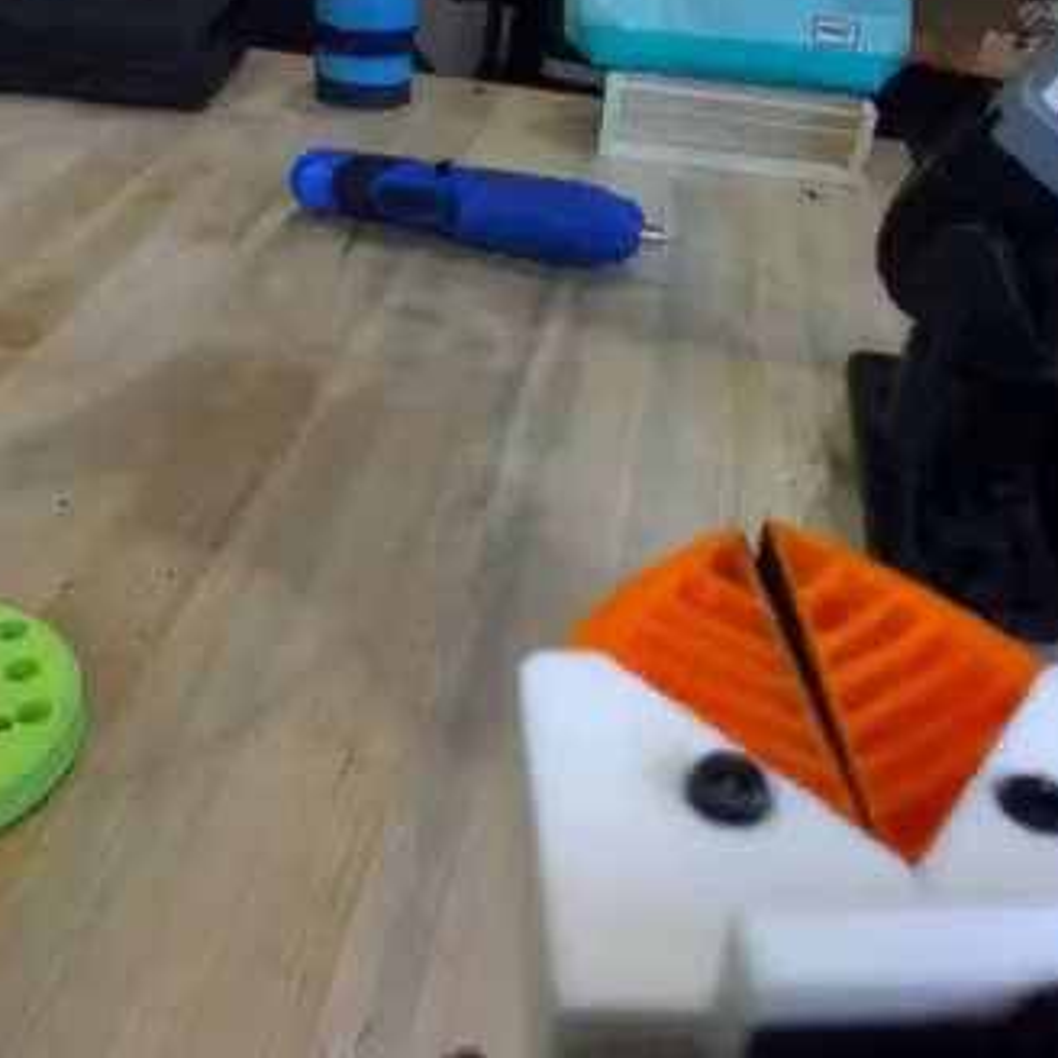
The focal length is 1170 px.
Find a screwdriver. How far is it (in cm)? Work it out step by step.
Pixel: (556, 220)
Opposite edges: (293, 184), (664, 236)
Size in pixels = sqrt((664 - 293)^2 + (236 - 184)^2) = 375 px
Physical size: about 22.5 cm
Depth = focal length * physical size / size in pixels = 1170 * 22.5 / 375 = 70.2 cm
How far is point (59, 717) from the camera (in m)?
0.338
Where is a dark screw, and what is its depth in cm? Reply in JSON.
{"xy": [727, 782], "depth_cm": 11.6}
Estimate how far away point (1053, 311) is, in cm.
42.1
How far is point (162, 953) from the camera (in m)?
0.301
